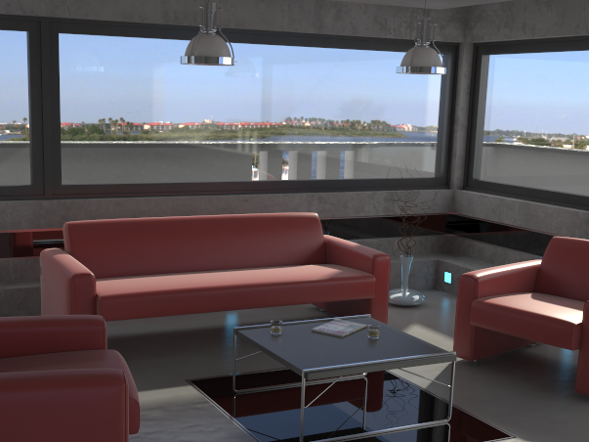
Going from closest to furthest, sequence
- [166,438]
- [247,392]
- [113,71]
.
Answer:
[166,438]
[247,392]
[113,71]

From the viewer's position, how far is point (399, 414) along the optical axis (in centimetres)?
526

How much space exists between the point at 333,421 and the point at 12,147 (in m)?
3.81

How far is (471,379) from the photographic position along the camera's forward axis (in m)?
5.97

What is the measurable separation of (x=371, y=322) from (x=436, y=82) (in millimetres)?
4046

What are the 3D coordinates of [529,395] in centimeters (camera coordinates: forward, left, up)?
(569, -154, -115)

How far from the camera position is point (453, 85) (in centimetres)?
913

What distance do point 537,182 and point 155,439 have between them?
5.05 meters

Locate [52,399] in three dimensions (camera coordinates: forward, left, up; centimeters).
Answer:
(360, 103, -75)

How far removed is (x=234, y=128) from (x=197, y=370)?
288 centimetres

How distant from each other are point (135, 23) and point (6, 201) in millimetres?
1869

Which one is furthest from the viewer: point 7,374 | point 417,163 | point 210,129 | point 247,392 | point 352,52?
point 417,163

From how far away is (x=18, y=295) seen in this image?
6.93 meters

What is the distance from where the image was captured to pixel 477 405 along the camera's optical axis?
5.46 m

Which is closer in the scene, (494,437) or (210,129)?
(494,437)

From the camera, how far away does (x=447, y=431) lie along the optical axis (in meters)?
5.00

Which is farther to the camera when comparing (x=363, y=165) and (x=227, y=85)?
(x=363, y=165)

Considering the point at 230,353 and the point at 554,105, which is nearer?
the point at 230,353

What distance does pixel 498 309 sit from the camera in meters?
5.97

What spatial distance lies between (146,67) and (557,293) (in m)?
3.93

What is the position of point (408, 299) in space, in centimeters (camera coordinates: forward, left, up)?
(796, -105, -72)

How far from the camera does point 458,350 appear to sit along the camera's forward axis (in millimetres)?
6335

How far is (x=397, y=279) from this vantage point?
28.4 ft
